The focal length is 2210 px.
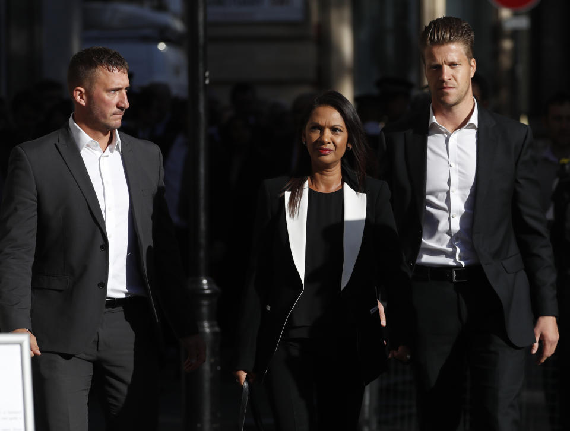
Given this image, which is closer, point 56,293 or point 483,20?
point 56,293

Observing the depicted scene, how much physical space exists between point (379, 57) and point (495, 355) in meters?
26.8

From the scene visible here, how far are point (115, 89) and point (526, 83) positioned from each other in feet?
174

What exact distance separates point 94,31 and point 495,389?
923 inches

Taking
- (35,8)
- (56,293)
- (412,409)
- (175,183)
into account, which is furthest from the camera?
(35,8)

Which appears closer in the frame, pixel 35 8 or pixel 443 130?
pixel 443 130

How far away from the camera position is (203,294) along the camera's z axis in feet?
43.0

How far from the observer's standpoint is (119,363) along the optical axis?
937 centimetres

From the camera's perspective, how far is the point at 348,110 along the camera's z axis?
9602 millimetres

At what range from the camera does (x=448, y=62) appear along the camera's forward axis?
32.0 feet

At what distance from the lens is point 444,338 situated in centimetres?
986

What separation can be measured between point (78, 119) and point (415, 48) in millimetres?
27522

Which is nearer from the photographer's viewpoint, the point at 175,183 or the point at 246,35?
the point at 175,183

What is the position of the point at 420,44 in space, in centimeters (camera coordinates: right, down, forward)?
(62, -78, 1009)

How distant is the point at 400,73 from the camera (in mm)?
37000

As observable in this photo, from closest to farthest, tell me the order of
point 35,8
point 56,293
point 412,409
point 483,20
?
1. point 56,293
2. point 412,409
3. point 35,8
4. point 483,20

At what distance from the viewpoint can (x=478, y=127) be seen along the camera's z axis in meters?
10.0

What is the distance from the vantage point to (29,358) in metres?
8.14

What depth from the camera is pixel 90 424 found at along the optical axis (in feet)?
48.5

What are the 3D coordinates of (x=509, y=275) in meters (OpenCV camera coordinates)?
(1.00, 0.27, 9.85)

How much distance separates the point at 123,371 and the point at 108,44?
2154 cm

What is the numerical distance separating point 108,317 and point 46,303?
29 cm

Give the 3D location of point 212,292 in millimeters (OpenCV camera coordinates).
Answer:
(-429, 461, 13164)
